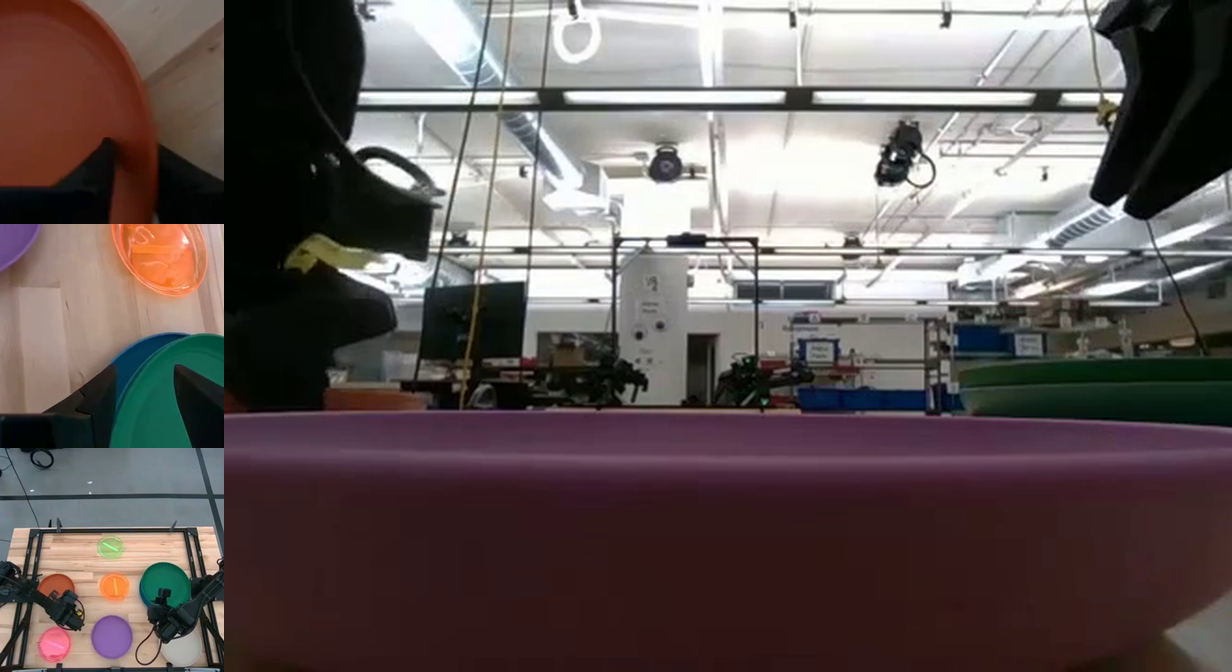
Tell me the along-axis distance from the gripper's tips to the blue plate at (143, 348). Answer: about 12.6 centimetres
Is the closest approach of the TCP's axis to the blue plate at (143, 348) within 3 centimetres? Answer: no
